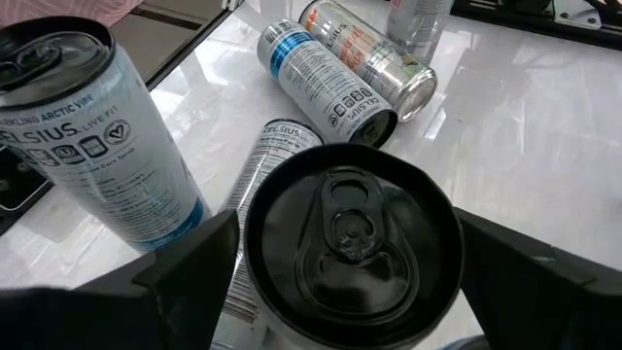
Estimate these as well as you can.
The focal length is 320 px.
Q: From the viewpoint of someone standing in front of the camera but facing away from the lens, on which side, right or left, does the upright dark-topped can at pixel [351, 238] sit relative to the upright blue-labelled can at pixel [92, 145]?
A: right
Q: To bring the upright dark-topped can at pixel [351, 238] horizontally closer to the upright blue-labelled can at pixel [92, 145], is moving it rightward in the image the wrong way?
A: yes
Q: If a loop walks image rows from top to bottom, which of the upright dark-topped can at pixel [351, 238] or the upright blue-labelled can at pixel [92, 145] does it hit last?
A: the upright dark-topped can
